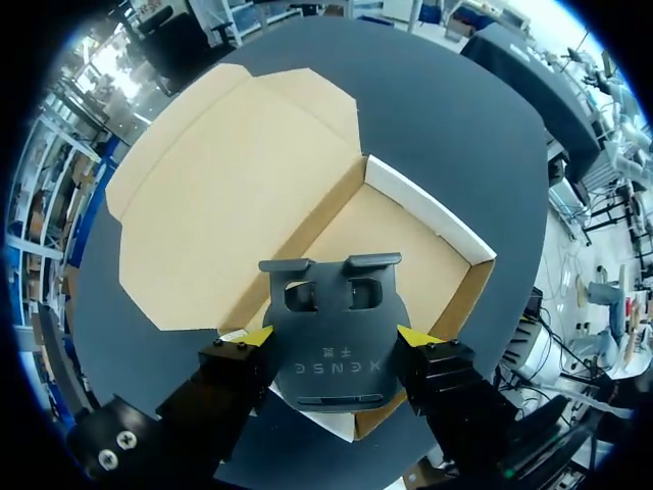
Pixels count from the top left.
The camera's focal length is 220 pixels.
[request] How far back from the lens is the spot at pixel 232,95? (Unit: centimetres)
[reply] 14.1cm
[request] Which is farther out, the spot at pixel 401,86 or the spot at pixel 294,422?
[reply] The spot at pixel 401,86
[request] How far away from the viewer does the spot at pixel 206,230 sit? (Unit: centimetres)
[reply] 14.5cm
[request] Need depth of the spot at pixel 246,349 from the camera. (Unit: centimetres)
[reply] 7.6cm
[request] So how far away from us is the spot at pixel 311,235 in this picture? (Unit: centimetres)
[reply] 18.8cm
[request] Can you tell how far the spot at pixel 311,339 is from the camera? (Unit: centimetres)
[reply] 9.8cm
